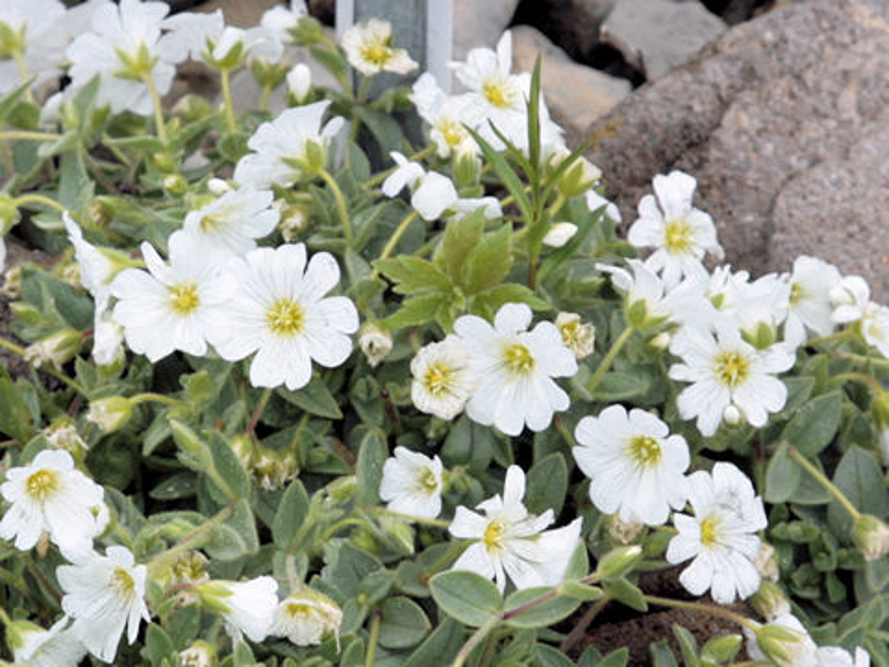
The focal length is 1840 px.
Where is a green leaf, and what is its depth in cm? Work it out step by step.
Location: (413, 275)
Edges: (375, 265), (452, 284)
Apparent size = √((452 − 375)² + (284 − 265)²) = 79 px
Physical size ≈ 1.4 cm
Distance = focal length × physical size / apparent size = 1840 × 1.4 / 79 = 32.6 cm
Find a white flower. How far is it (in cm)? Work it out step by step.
Location: (287, 315)
Edges: (286, 245), (289, 388)
Apparent size = √((289 − 286)² + (388 − 245)²) = 143 px
Physical size ≈ 2.4 cm
Distance = focal length × physical size / apparent size = 1840 × 2.4 / 143 = 30.9 cm
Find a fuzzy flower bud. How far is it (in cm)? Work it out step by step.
Location: (306, 617)
Edges: (273, 623), (341, 612)
Apparent size = √((341 − 273)² + (623 − 612)²) = 69 px
Physical size ≈ 1.1 cm
Distance = focal length × physical size / apparent size = 1840 × 1.1 / 69 = 29.3 cm
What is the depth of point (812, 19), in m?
0.44
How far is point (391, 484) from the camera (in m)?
0.32
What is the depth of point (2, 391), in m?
0.33
